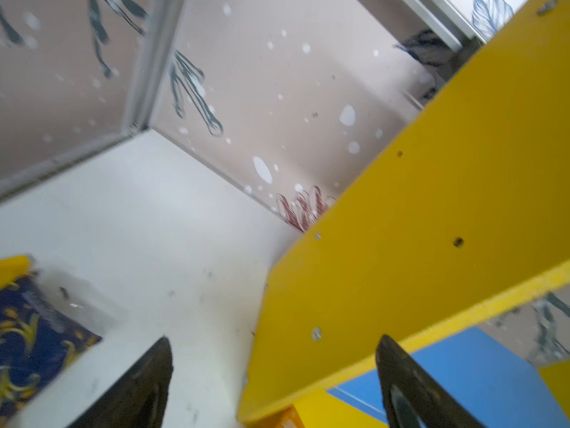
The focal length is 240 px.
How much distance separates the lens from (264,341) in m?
0.299

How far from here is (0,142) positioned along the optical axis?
27.3cm

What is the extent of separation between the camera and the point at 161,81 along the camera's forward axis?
17.92 inches

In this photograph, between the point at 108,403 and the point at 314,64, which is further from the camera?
the point at 314,64

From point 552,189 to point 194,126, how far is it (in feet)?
1.734

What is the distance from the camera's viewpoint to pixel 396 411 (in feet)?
0.278

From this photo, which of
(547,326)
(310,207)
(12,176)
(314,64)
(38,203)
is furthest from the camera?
(547,326)

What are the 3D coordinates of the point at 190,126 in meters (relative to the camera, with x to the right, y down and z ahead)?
(-0.206, -0.177, 0.506)

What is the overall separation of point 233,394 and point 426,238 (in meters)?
0.255

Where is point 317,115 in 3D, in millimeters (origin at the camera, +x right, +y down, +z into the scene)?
(63, -180, 470)

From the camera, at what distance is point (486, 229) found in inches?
5.42

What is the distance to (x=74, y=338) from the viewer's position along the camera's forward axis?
180mm

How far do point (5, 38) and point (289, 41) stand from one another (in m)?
0.363

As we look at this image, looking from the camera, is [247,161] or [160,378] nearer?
[160,378]

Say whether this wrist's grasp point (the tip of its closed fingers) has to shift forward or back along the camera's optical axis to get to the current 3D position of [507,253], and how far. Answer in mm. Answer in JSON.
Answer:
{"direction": "forward", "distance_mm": 28}

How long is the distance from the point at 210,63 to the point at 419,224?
1.455 feet

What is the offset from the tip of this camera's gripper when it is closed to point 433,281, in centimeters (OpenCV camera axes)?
(9.3, -1.2, 5.3)

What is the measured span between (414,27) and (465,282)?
1.329ft

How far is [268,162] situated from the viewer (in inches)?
20.84

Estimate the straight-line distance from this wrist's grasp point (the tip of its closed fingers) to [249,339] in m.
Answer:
0.258

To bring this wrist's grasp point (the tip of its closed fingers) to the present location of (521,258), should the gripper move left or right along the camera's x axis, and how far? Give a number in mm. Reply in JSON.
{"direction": "right", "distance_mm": 114}

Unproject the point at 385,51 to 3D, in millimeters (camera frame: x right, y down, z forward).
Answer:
(166, -254, 405)

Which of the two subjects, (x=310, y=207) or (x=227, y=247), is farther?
(x=310, y=207)

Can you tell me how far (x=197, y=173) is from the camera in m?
0.471

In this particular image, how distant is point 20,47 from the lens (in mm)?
239

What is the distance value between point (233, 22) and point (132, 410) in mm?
494

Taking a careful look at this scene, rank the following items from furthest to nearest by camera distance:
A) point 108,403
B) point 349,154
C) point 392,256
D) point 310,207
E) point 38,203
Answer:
point 310,207 > point 349,154 > point 38,203 > point 392,256 > point 108,403
